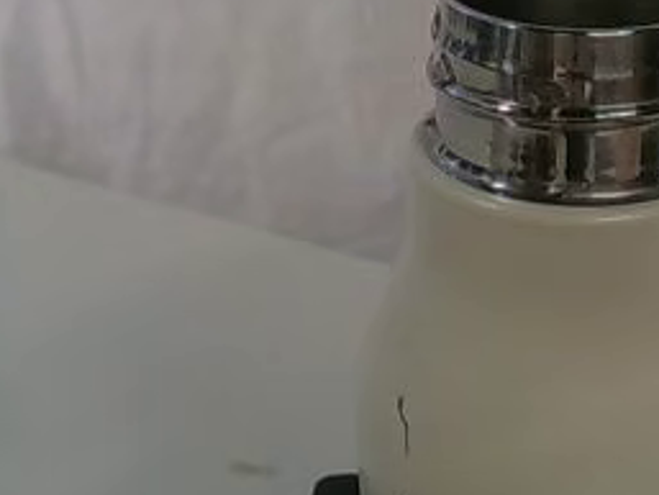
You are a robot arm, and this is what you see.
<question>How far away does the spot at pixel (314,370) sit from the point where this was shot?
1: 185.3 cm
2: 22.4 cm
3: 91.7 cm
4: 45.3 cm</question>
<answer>4</answer>
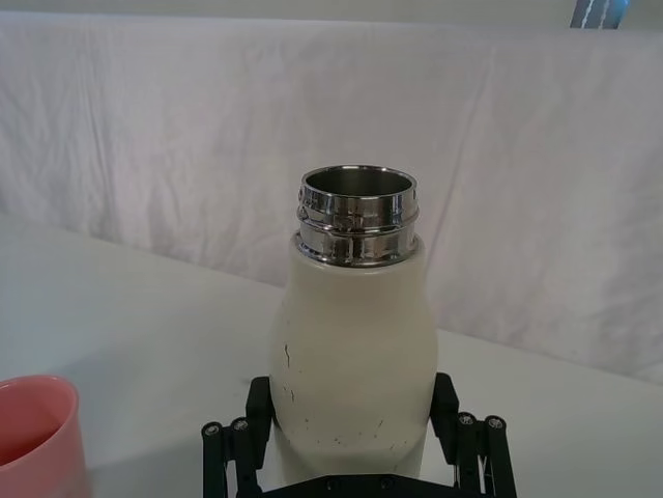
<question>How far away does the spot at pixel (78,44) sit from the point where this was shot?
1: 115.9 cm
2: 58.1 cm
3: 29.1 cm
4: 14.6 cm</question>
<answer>2</answer>
